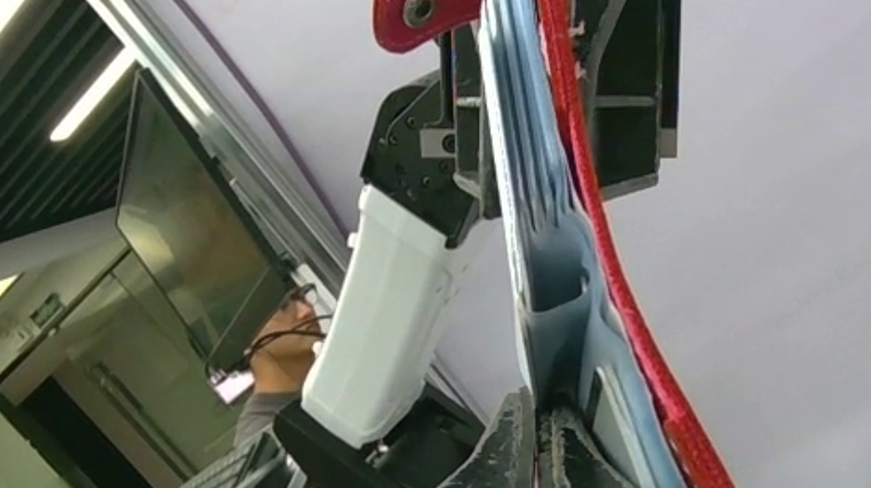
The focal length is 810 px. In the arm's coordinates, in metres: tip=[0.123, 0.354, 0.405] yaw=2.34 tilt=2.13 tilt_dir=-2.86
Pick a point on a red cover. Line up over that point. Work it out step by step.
Red cover: at (636, 341)
Where the gripper would land: below the image
Offset right in the image ≈ 0.022 m
Offset up in the image ≈ -0.012 m (measured parallel to the ground, though from here the point appears above the landing spot)
Image right, in the arm's axes = (cos(yaw), sin(yaw)) = (cos(2.34), sin(2.34)) = (-0.696, 0.718)
Image up, in the arm's axes = (-sin(yaw), cos(yaw)) = (-0.718, -0.696)
Move = offset right × image right + offset up × image up = 0.022 × (-0.696, 0.718) + (-0.012) × (-0.718, -0.696) = (-0.007, 0.024) m
Target = tip + move = (0.123, 0.354) + (-0.007, 0.024) = (0.116, 0.378) m
Distance to move = √((-0.007)² + 0.024²) = 0.025 m
Lined up to begin with (within 0.02 m)? 0.025 ≥ 0.02, so no
